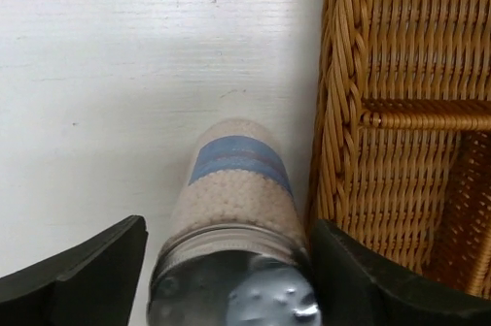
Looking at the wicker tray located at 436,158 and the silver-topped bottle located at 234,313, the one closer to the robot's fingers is the silver-topped bottle.
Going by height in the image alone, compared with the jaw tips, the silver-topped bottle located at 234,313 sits lower.
